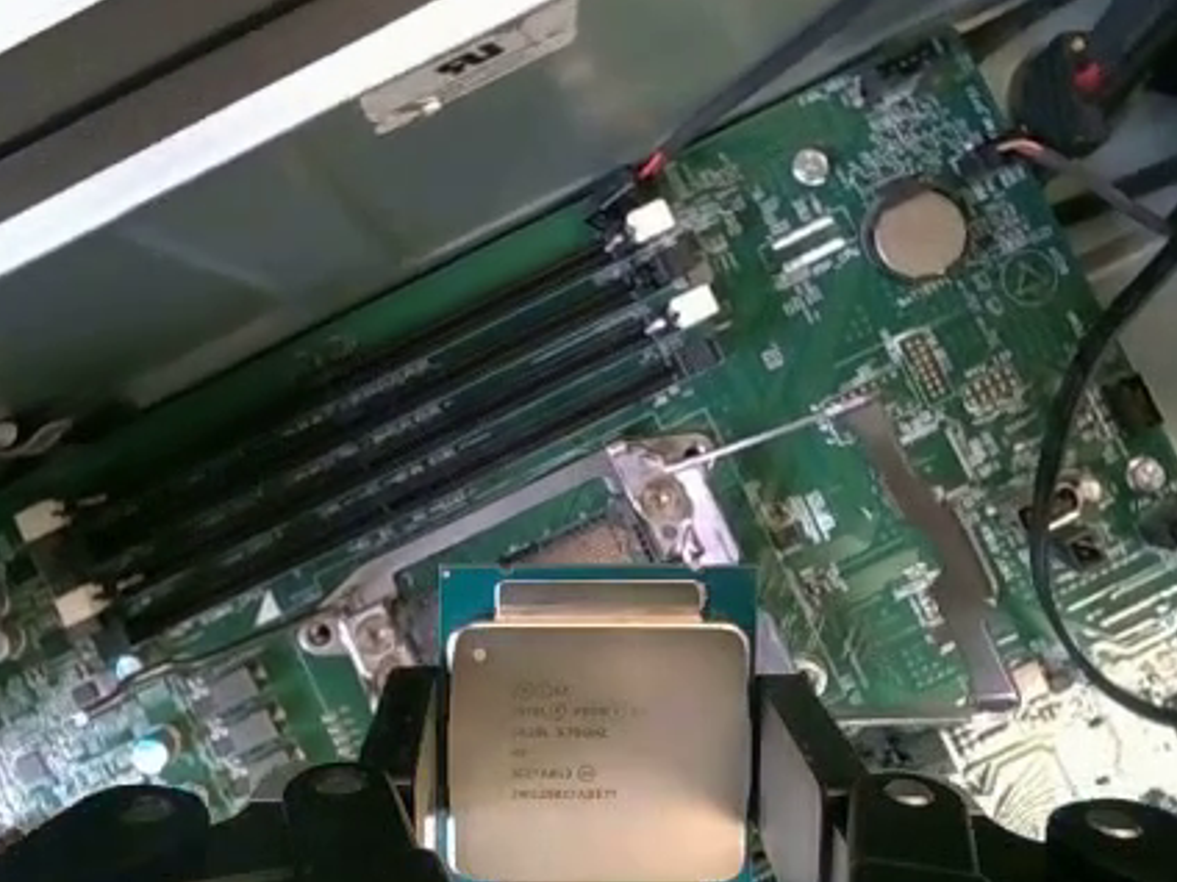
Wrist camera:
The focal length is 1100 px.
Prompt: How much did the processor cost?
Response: Can't tell from the photo.

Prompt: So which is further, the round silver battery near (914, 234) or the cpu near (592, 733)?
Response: The round silver battery is farther.

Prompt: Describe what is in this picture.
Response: A black gripper holds a square metal-topped computer processor above a green motherboard that has an open socket, long black memory slots and a round silver battery.

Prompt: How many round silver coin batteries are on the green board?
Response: Just one.

